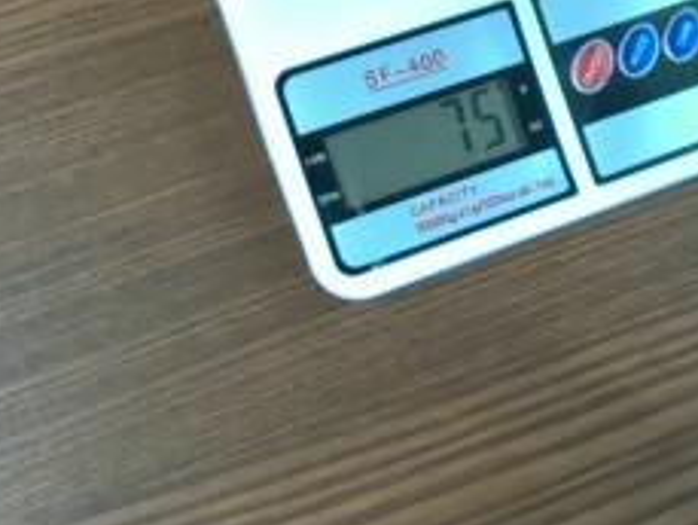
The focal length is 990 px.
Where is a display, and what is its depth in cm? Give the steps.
Pixel: (428, 141)
Edge pixels: (338, 175), (516, 112)
Size in the image = √((516 - 338)² + (175 - 112)²) = 189 px
Physical size ≈ 5.0 cm
Distance = focal length · physical size / size in the image = 990 · 5.0 / 189 = 26.2 cm
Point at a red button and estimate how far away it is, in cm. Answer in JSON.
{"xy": [592, 74], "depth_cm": 27.1}
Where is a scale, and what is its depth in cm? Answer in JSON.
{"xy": [522, 62], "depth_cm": 26.7}
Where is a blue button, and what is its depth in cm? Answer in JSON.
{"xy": [687, 32], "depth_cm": 27.7}
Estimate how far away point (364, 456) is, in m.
0.261
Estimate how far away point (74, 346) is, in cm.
25.5
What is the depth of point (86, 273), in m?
0.259
